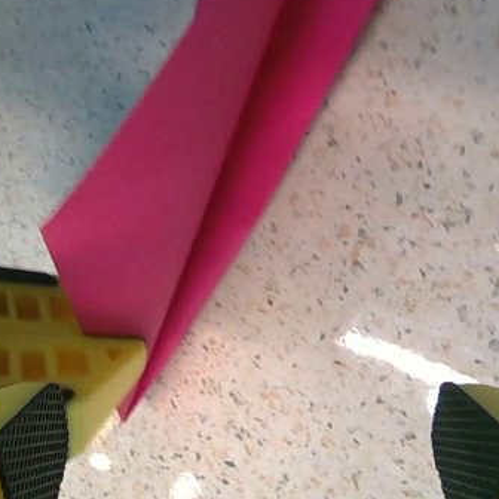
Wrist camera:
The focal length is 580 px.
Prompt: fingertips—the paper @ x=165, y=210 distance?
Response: It's 7.6 cm.

